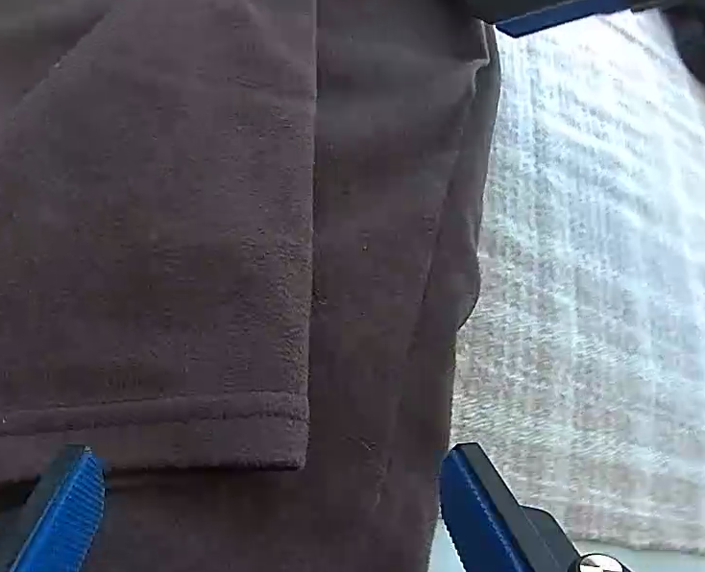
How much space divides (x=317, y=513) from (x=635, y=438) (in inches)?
4.67

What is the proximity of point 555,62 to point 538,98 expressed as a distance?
3.8 cm

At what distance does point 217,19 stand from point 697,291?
0.726ft

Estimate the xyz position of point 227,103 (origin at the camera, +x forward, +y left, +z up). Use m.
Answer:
(0.144, 0.031, 0.047)

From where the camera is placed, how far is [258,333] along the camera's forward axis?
0.419 feet

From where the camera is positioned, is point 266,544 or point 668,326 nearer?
point 266,544

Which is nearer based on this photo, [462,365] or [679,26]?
[462,365]

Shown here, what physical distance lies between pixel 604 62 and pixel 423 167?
0.583 feet

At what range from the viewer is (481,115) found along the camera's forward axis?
20.1 cm

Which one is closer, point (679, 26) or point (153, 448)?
point (153, 448)

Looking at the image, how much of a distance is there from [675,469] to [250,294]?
0.541 feet

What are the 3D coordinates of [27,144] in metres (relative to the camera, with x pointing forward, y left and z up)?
(0.123, 0.077, 0.034)

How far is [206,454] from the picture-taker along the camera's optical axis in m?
0.12

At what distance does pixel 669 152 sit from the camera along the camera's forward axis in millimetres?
273

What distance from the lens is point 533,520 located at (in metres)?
0.09

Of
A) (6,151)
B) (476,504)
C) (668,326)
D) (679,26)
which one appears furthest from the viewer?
(679,26)

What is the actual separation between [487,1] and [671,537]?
0.646ft

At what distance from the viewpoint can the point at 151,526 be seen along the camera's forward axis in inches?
4.48

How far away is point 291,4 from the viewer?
16.7 centimetres

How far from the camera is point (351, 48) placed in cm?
18.8

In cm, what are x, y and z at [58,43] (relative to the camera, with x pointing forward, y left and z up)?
(15.0, 8.5, 7.3)

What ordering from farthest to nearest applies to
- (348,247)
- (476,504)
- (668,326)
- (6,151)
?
(668,326), (348,247), (6,151), (476,504)

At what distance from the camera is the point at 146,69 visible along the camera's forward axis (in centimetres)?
13.9
